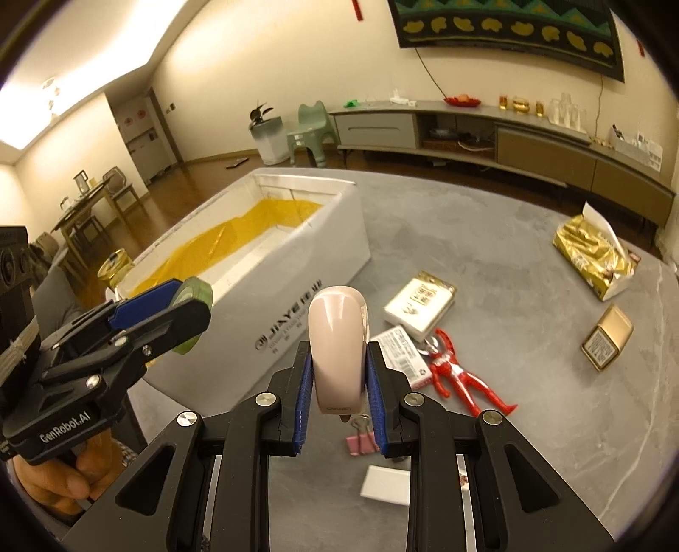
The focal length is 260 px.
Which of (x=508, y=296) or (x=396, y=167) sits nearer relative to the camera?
(x=508, y=296)

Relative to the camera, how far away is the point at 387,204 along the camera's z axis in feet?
1.564

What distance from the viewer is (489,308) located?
0.269 m

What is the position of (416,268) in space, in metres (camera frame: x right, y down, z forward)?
(0.109, -0.018, 0.344)

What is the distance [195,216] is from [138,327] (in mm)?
322

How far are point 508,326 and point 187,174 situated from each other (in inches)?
180.61

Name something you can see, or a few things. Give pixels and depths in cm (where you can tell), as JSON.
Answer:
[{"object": "gold-and-white packet", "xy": [420, 302], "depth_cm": 27.0}, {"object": "small gold box", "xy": [607, 338]}, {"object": "pink binder clip", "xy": [363, 442], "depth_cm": 19.7}, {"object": "pale pink stapler", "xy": [338, 353], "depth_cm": 10.5}, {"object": "white card pack", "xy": [403, 353], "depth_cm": 24.6}, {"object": "white eraser", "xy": [388, 484], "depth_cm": 15.7}]

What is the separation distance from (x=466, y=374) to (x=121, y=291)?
0.450 meters

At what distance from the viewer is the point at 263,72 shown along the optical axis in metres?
1.897

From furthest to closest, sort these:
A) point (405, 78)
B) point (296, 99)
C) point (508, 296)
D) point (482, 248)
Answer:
1. point (296, 99)
2. point (405, 78)
3. point (482, 248)
4. point (508, 296)

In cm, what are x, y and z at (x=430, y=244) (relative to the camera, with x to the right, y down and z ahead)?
(14.1, -5.5, 37.0)

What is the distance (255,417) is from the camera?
69mm

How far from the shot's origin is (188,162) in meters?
4.335

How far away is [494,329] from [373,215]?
0.291 metres

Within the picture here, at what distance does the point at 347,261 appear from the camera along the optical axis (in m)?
0.332

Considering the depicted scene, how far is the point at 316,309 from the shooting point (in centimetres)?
11.1

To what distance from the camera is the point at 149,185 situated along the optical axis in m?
4.134

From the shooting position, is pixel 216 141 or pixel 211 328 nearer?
pixel 211 328
